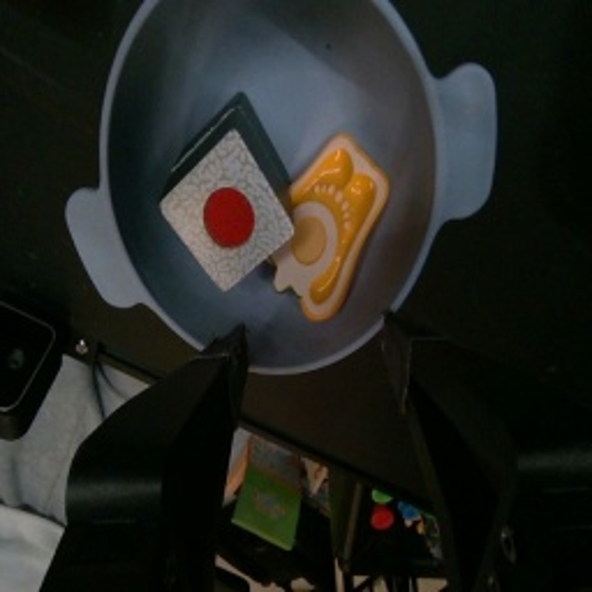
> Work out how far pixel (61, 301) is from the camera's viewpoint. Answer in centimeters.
22.3 centimeters from the camera.
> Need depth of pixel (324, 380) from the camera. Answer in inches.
Looks like 9.2 inches.
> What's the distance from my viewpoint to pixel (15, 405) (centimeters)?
Maybe 19.9 centimeters.
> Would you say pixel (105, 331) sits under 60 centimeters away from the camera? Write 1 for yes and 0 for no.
1
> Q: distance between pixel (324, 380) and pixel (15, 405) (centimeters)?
Close to 17.7 centimeters.
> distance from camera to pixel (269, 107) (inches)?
Its depth is about 6.2 inches.
